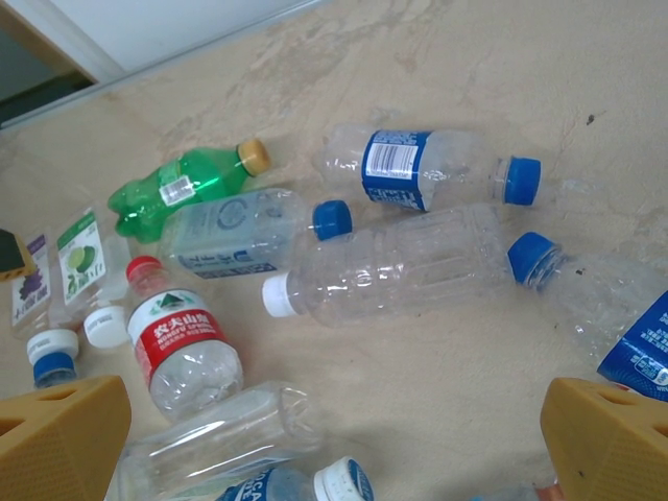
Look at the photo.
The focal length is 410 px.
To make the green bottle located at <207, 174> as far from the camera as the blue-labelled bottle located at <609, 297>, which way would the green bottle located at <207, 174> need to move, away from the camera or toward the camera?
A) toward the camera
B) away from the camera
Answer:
A) toward the camera
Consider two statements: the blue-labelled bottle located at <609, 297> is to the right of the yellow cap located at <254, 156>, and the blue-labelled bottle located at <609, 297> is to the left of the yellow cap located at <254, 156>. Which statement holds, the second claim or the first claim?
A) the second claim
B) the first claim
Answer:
B) the first claim
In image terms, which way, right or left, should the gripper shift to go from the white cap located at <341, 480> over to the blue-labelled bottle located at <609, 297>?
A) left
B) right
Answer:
B) right
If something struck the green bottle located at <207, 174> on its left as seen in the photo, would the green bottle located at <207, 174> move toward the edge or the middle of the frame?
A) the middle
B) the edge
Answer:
A) the middle
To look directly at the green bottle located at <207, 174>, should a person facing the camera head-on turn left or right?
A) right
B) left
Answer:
A) right
